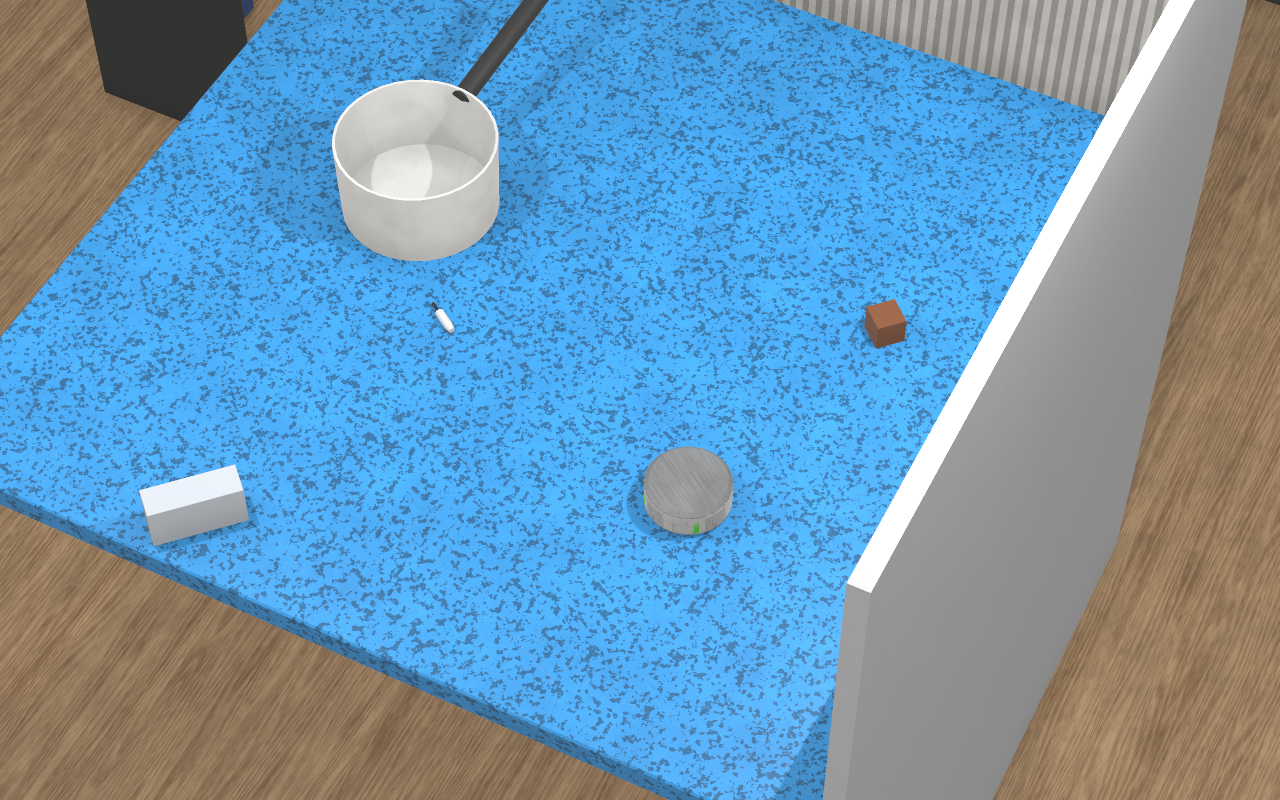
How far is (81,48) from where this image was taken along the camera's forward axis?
409.0 cm

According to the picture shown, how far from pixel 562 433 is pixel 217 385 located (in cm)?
34.8

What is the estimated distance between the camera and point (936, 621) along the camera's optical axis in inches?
95.04

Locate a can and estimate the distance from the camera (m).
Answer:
(688, 490), 2.618 m

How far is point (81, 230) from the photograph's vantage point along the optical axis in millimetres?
3867

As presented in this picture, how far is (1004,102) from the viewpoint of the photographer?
2.985m

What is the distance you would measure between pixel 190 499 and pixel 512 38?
24.80 inches

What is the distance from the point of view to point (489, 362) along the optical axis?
275.9 centimetres

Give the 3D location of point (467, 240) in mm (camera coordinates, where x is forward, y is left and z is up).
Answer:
(2843, 178, 164)

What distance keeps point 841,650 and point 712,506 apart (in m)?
0.474

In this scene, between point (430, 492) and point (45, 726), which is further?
point (45, 726)

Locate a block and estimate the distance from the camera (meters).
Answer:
(194,505), 2.592 meters

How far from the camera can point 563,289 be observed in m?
2.818

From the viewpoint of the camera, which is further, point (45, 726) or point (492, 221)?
point (45, 726)

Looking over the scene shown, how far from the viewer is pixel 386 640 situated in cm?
255.4

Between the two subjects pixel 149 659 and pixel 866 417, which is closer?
pixel 866 417

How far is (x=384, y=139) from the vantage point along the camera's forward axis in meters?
2.917

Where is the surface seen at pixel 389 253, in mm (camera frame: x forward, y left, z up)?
(2839, 258, 151)

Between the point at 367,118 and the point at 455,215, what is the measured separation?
0.537 feet
